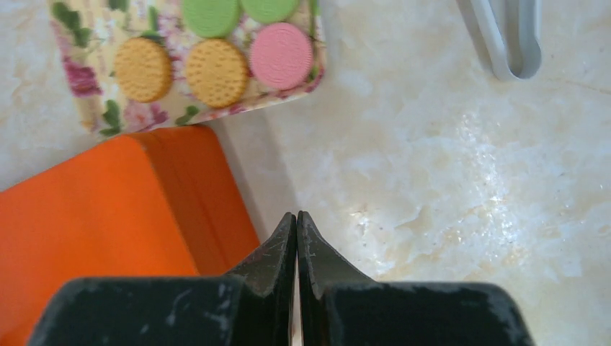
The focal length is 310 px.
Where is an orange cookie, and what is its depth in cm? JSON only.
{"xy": [143, 64], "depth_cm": 23.7}
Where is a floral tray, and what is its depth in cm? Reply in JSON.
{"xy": [94, 24], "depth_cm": 25.7}
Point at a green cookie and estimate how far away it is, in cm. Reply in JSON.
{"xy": [210, 16], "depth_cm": 22.1}
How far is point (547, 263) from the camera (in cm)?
20.8
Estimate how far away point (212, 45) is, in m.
0.223
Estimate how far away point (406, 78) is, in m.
0.209
